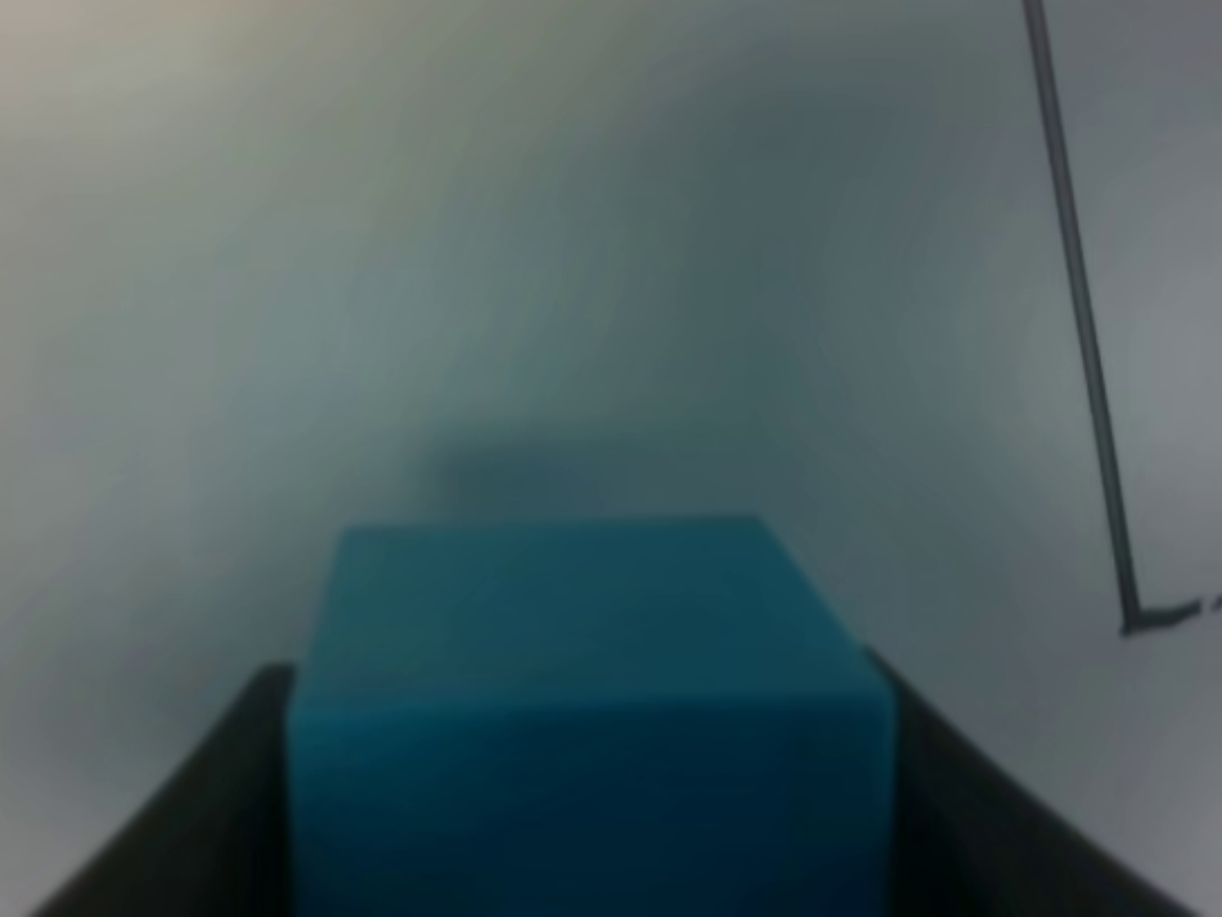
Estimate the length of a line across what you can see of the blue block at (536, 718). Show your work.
True size ≈ 4.3 cm
Edge pixels: (290, 718), (892, 718)
Size in pixels = 892 - 290 = 602 px
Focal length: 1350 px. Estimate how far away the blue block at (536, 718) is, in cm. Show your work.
Distance from the camera = focal length * true size / size in pixels = 1350 * 4.3 / 602 = 9.6 cm
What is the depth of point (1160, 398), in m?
0.161
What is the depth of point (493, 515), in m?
0.154
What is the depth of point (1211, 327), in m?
0.159
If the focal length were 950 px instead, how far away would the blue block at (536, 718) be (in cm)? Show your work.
Distance from the camera = focal length * true size / size in pixels = 950 * 4.3 / 602 = 6.8 cm
